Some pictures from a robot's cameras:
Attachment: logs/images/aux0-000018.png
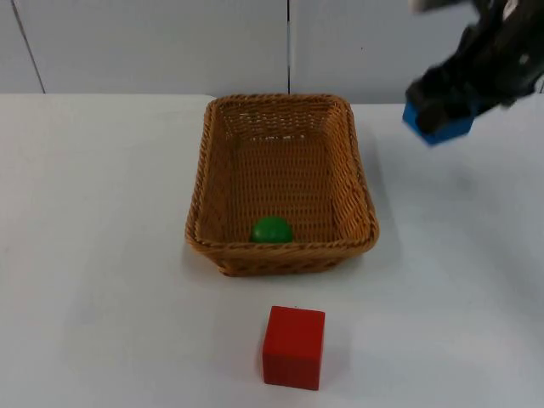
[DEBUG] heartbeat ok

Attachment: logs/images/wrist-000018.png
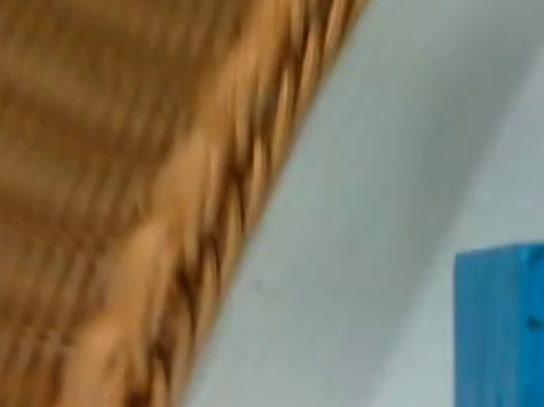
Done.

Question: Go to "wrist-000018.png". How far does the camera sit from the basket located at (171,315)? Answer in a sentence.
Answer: Its depth is about 8.5 inches.

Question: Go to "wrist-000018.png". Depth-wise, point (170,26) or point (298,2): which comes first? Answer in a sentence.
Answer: That's point (298,2).

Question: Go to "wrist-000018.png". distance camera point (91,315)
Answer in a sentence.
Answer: It's roughly 10.3 inches from the lens.

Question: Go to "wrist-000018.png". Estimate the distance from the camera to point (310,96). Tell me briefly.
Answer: Somewhere near 8.9 inches.

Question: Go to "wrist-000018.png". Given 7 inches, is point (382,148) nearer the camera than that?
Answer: No

